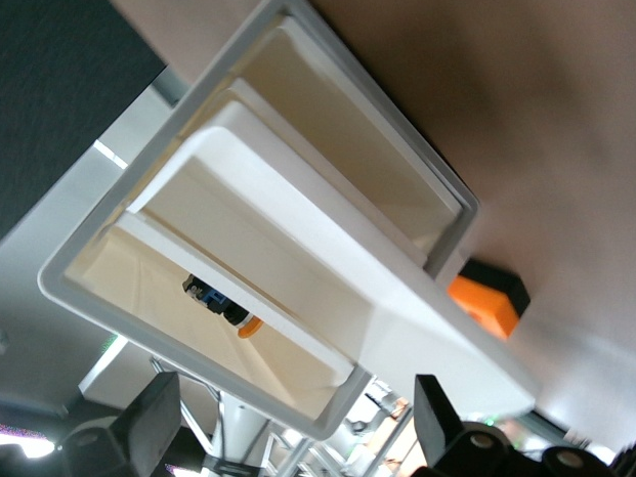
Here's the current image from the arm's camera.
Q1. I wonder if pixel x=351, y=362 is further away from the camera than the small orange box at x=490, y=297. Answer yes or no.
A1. no

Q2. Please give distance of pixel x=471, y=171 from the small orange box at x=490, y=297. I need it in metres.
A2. 0.203 metres

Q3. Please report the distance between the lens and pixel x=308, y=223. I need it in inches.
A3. 8.1 inches

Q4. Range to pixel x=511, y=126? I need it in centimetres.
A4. 29.3 centimetres

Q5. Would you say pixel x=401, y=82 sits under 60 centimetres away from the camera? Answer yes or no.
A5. yes

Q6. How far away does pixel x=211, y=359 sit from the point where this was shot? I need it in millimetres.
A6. 337 millimetres

